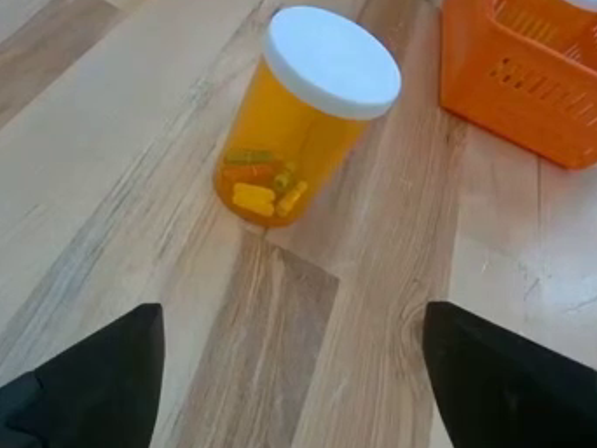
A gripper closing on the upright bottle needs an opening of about 1.5 inches.
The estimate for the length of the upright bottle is 3.0 inches.
